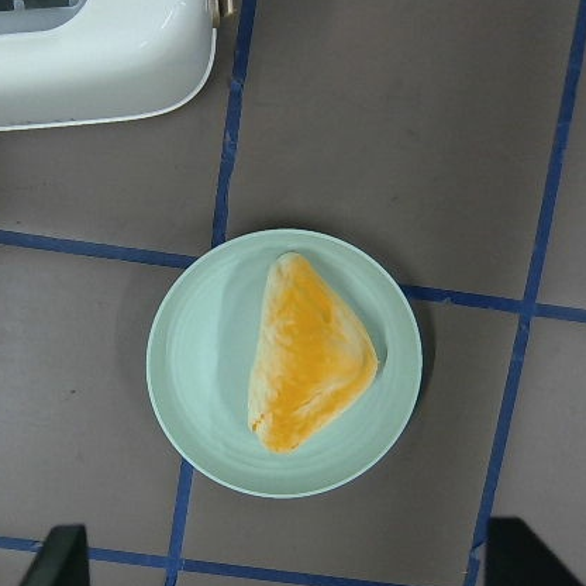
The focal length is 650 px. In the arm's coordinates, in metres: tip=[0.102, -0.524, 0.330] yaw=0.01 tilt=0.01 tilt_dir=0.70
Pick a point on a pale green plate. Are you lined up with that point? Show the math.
Pale green plate: at (200, 351)
Where the gripper would land: (248, 338)
Offset right in the picture ≈ -0.036 m
Offset up in the picture ≈ -0.009 m
Picture right, in the arm's axes = (cos(yaw), sin(yaw)) = (cos(0.01), sin(0.01)) = (1.000, 0.010)
Picture up, in the arm's axes = (-sin(yaw), cos(yaw)) = (-0.010, 1.000)
Move = offset right * picture right + offset up * picture up = -0.036 * (1.000, 0.010) + (-0.009) * (-0.010, 1.000) = (-0.036, -0.009) m
New position = tip + move = (0.102, -0.524) + (-0.036, -0.009) = (0.066, -0.533) m
Length of the move = sqrt((-0.036)^2 + (-0.009)^2) = 0.037 m
Lined up (within 0.02 m)? 0.037 >= 0.02, so no
